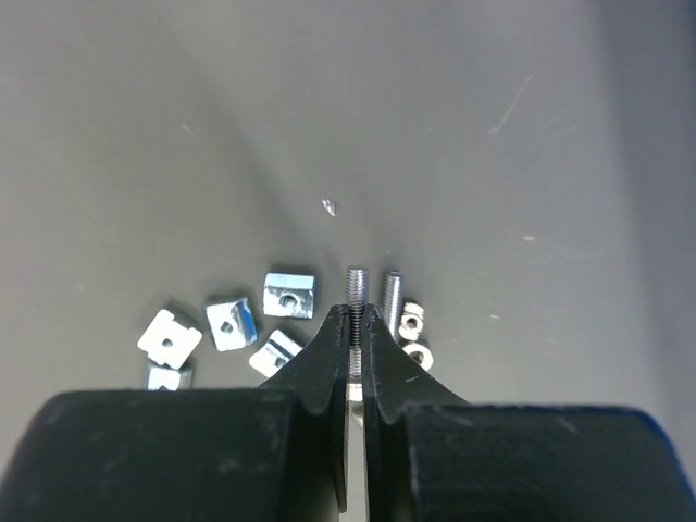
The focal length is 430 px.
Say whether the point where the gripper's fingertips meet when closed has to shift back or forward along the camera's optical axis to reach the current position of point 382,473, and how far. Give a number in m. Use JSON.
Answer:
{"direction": "back", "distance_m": 0.091}

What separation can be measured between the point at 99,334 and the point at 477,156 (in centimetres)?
16.8

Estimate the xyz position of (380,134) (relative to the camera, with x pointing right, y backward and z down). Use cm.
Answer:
(0.9, -15.2, -4.6)

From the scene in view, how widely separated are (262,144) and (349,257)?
0.173 feet

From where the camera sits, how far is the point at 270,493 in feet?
0.11

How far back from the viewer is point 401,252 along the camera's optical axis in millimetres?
165

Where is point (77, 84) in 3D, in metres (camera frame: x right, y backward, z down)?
(-0.097, -0.148, -0.063)

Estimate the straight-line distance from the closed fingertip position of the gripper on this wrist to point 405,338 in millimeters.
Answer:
34

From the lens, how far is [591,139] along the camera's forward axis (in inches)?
5.97

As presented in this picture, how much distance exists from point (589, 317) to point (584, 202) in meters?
0.05

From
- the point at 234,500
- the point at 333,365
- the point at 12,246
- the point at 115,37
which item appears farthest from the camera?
the point at 12,246

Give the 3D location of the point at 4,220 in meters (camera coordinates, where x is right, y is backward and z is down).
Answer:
(-0.135, -0.162, -0.016)

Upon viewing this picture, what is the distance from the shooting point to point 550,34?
14.2 centimetres

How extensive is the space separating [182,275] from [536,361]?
15.0 centimetres

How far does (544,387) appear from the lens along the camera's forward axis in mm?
182

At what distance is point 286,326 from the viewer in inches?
6.85

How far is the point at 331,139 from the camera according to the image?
153 millimetres

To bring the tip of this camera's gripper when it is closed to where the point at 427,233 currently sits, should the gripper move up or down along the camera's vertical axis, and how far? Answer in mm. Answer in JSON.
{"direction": "up", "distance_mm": 30}

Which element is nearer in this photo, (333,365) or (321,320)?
(333,365)

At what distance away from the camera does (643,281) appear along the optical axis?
0.17m

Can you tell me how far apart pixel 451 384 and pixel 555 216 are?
80 millimetres

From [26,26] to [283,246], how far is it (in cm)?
11.4

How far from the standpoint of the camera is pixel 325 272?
6.59 inches

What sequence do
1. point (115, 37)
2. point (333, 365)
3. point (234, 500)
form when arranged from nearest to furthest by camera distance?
point (234, 500)
point (333, 365)
point (115, 37)

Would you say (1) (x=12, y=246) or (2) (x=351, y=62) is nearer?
(2) (x=351, y=62)

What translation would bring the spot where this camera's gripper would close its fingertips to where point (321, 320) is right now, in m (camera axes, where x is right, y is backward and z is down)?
(-0.014, -0.024, 0.005)

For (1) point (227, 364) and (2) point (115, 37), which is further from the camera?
(1) point (227, 364)
